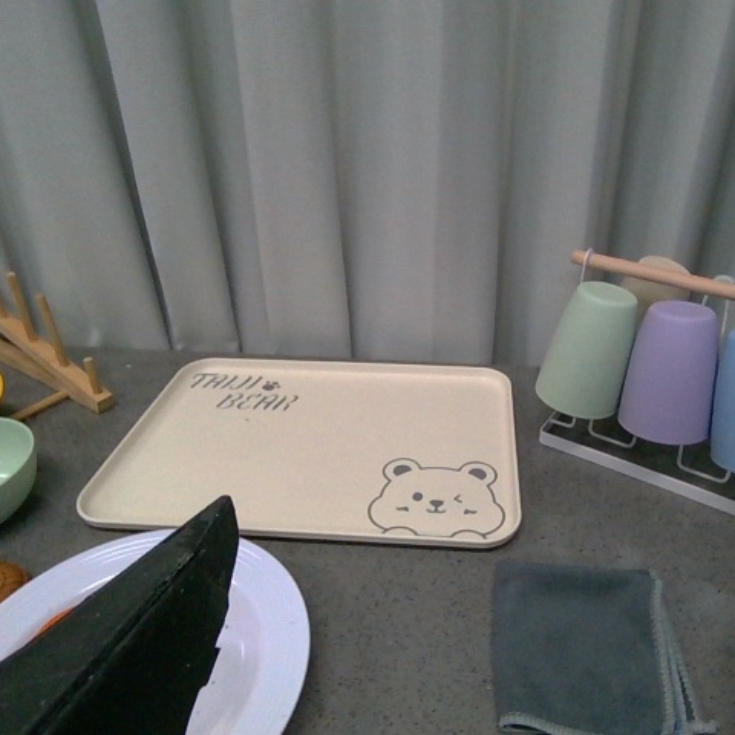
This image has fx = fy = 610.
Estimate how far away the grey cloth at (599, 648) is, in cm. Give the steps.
Real size ≈ 12.2 cm
Edge pixels: (492, 648), (677, 648)
Size in the image = 677 − 492 = 185 px
Distance from the camera = focal length × real size ÷ size in the image = 610 × 12.2 ÷ 185 = 40.2 cm
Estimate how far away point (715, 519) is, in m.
0.518
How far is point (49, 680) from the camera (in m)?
0.064
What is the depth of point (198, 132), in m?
0.632
